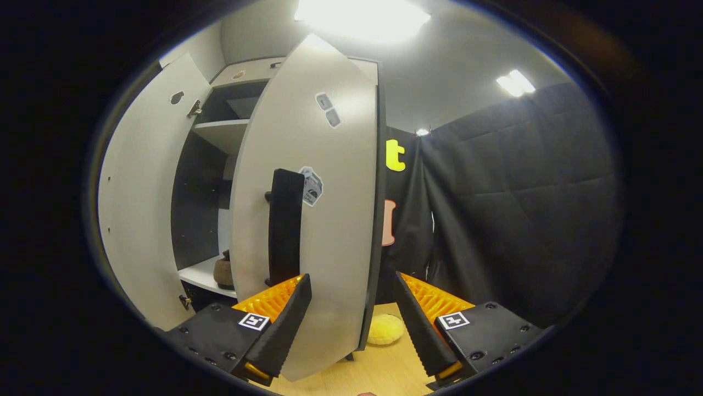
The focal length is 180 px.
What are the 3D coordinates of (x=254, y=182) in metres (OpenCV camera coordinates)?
(-0.132, -0.030, 0.207)

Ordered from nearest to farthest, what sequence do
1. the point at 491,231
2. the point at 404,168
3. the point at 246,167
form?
the point at 246,167 → the point at 491,231 → the point at 404,168

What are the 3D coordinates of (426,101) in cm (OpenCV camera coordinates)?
(62.5, -97.1, 116.4)

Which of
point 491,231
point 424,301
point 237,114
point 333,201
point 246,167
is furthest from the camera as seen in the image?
point 491,231

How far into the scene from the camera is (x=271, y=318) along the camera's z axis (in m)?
0.072

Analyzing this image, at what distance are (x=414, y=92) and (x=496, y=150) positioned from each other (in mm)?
907

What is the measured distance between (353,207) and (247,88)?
19.98 inches

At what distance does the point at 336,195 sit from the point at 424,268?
1037 mm

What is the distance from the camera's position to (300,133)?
0.245 metres

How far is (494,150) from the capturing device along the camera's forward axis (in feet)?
2.149

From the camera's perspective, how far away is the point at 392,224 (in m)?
1.117

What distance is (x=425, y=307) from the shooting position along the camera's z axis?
8.4 cm

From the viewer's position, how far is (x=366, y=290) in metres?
0.294

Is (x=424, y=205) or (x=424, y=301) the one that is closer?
(x=424, y=301)

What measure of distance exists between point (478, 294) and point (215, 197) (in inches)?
50.65

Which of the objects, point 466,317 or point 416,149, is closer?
point 466,317

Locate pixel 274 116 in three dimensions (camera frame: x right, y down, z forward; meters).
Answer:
(-0.121, -0.149, 0.221)

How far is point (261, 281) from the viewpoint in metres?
0.199

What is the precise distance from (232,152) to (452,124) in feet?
4.226

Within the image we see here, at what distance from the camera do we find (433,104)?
117.1 centimetres

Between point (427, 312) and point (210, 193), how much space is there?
65.2 centimetres

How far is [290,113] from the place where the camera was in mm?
236

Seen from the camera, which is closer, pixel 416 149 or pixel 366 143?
pixel 366 143
